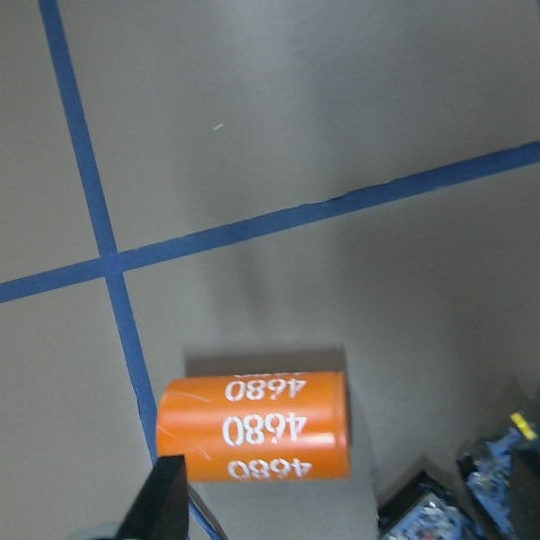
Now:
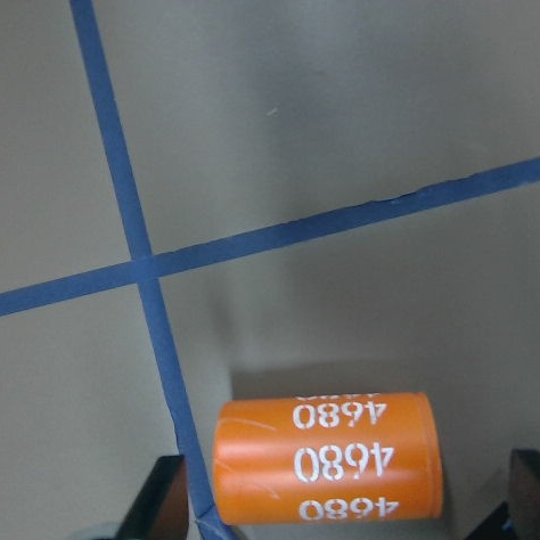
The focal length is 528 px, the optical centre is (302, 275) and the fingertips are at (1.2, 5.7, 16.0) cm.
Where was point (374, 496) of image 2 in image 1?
[289, 457]
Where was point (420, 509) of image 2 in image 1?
[331, 470]
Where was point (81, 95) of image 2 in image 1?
[55, 112]
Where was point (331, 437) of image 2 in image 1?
[255, 408]
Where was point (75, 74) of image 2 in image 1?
[50, 93]
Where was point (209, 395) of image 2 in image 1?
[166, 374]
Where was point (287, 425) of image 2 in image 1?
[220, 398]
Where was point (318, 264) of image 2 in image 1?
[260, 260]
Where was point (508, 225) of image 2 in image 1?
[426, 224]
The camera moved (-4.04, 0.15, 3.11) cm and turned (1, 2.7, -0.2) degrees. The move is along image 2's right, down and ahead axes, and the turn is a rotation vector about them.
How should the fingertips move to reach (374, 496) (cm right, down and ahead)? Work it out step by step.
In image 1: (289, 457)
Lens distortion: small
Without the rotation = (289, 457) rotated by (-1, -2.7, 0.2) degrees = (263, 468)
Shift in x = 263 - 374 = -111 px
Pixels from centre = 263 - 302 = -39 px
Depth = (focal length * move right - pixels from centre * move ahead) / shift = (528 * (-4.04) - (-39) * 3.11) / (-111) = (-2133.12 - (-121.29)) / (-111) = -2011.83 / (-111) = 18.1 cm
Right of the camera = (x - centre x) * depth / focal length = (374 - 302) * 18.1 / 528 = 2.5 cm
Down from the camera = (y - centre y) * depth / focal length = (496 - 275) * 18.1 / 528 = 7.6 cm
Offset = (right, down, depth) - fingertips = (2.5, 7.6, 18.1) - (1.2, 5.7, 16.0) = (1.3, 1.9, 2.1) cm
Would closing now pinch that exact spot? no
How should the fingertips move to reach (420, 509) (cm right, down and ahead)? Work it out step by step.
In image 1: (331, 470)
Lens distortion: small
Without the rotation = (331, 470) rotated by (-1, -2.7, 0.2) degrees = (305, 480)
Shift in x = 305 - 420 = -115 px
Pixels from centre = 305 - 302 = 3 px
Depth = (focal length * move right - pixels from centre * move ahead) / shift = (528 * (-4.04) - 3 * 3.11) / (-115) = (-2133.12 - 9.33) / (-115) = -2142.45 / (-115) = 18.6 cm
Right of the camera = (x - centre x) * depth / focal length = (420 - 302) * 18.6 / 528 = 4.2 cm
Down from the camera = (y - centre y) * depth / focal length = (509 - 275) * 18.6 / 528 = 8.2 cm
Offset = (right, down, depth) - fingertips = (4.2, 8.2, 18.6) - (1.2, 5.7, 16.0) = (3.0, 2.5, 2.6) cm
Would closing now pinch that exact spot? no
